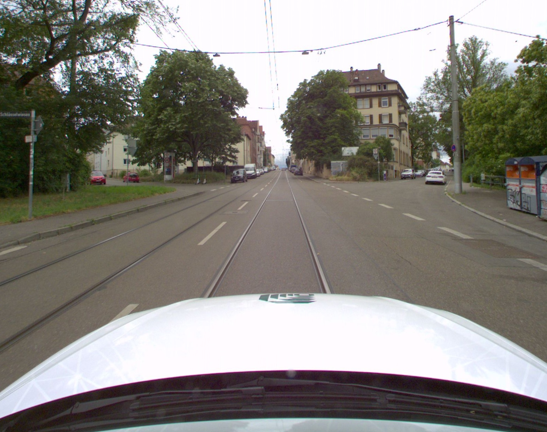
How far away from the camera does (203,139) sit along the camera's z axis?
45.6 metres

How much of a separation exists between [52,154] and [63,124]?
64.5 inches

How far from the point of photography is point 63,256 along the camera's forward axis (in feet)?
21.5

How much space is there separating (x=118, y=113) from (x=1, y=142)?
5.55 m

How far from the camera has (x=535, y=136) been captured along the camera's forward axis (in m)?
11.5

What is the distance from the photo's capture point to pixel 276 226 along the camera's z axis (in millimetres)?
9114

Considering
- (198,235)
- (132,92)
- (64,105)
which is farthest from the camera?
(132,92)

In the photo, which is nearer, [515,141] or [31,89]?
[31,89]

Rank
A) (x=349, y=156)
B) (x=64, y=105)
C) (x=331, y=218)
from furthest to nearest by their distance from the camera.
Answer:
(x=349, y=156)
(x=64, y=105)
(x=331, y=218)

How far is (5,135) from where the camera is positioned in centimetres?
1371

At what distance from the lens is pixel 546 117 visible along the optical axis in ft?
36.2

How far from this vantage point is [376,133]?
196ft

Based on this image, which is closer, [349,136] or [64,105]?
[64,105]

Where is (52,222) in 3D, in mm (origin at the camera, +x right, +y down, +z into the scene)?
(-6190, 133, 9785)

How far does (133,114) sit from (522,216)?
1628 cm

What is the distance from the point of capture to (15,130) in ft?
44.9

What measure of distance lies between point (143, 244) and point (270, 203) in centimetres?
805

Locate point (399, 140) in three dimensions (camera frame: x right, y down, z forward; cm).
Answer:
(2430, -1432, 6273)

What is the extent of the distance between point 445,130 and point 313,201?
1557 inches

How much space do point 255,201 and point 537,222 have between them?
34.6ft

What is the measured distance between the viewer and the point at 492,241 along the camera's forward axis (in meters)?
7.57

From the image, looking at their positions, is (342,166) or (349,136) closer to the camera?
(342,166)

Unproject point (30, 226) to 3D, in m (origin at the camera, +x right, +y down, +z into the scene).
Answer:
(-6.32, 0.24, 9.09)
